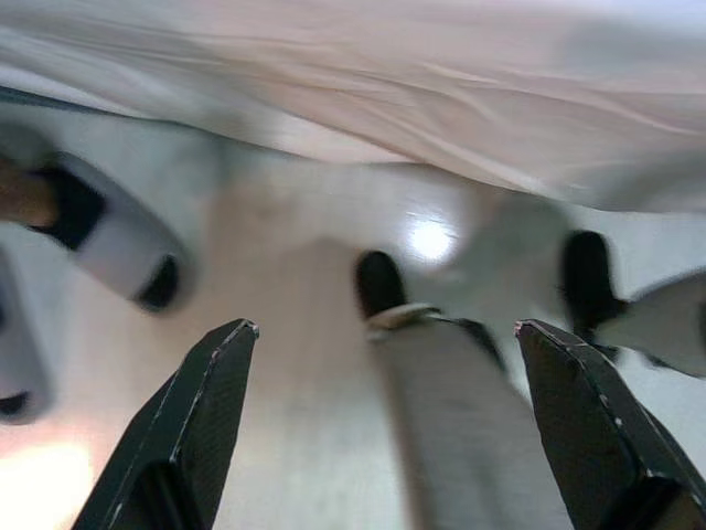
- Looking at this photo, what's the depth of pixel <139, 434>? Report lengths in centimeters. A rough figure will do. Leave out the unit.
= 7
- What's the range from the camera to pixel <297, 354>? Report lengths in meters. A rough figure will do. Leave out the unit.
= 0.62
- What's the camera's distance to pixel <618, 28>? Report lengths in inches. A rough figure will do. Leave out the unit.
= 7
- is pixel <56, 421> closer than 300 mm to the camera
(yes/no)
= No
